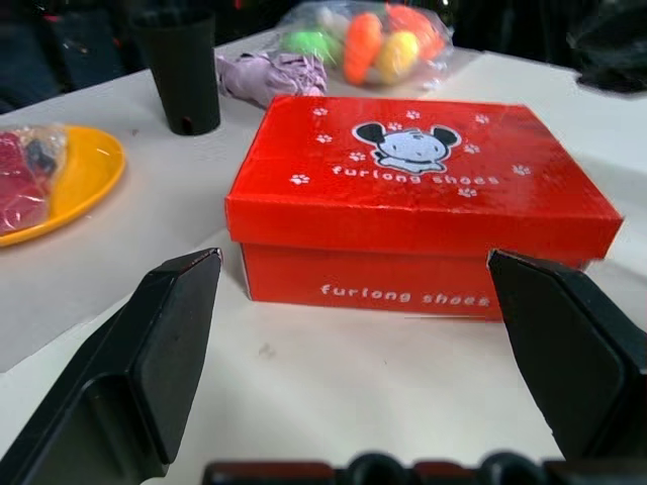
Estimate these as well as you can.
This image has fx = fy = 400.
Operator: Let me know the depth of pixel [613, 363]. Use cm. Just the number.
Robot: 6.1
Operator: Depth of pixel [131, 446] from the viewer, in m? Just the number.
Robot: 0.064
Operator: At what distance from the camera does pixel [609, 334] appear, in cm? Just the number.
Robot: 6.3
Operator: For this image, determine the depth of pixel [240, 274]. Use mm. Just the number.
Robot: 264
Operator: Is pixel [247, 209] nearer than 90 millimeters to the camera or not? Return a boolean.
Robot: false
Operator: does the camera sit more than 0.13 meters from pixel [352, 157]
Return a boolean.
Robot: true
